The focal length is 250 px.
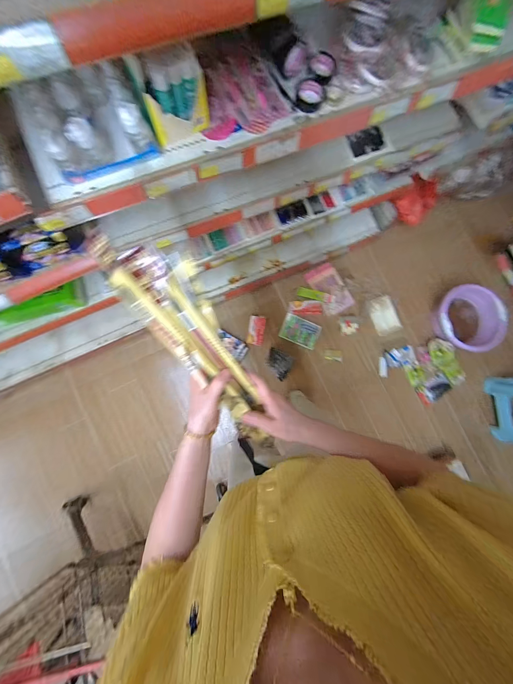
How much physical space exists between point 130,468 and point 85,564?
0.469m

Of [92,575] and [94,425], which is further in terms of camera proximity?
[94,425]

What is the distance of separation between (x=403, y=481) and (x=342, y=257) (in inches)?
54.76

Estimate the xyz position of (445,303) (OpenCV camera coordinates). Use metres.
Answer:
(1.012, -0.207, 1.350)

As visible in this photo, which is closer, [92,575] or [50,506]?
[92,575]

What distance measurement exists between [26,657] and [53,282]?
1.005 meters

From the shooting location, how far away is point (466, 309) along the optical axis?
4.822ft

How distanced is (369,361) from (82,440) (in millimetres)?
1629

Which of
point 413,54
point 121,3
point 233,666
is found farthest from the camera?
point 413,54

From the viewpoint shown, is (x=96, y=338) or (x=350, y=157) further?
(x=96, y=338)

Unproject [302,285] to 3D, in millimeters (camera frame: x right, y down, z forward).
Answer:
(259, -319, 1422)

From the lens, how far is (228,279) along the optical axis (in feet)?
4.233

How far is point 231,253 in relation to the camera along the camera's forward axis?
1023mm

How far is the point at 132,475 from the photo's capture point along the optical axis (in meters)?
1.288

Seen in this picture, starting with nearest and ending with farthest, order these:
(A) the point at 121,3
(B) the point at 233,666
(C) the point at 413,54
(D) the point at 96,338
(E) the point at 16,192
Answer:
(B) the point at 233,666
(A) the point at 121,3
(E) the point at 16,192
(C) the point at 413,54
(D) the point at 96,338

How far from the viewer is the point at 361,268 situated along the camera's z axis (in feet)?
5.025

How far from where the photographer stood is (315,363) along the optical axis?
137.3 centimetres

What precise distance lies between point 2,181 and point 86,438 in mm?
1306

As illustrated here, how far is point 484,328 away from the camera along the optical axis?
1404 millimetres

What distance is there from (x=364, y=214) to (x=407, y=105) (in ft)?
2.581

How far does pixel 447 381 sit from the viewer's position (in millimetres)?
1442

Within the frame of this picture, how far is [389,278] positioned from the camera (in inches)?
60.10

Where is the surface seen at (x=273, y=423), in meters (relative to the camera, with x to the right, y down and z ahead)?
(0.026, 0.129, 0.398)
